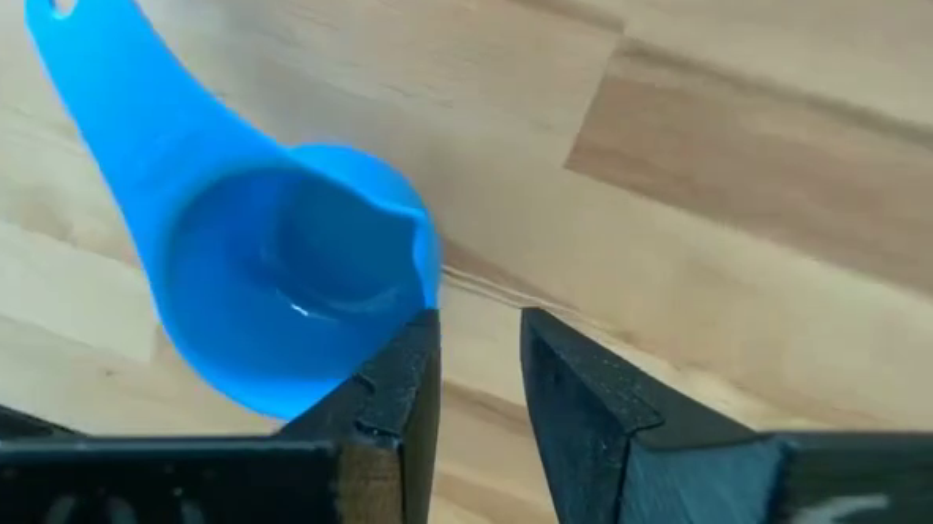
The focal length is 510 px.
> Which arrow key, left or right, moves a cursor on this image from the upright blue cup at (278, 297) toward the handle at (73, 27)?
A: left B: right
A
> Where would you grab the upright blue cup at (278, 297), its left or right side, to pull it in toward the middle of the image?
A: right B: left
A
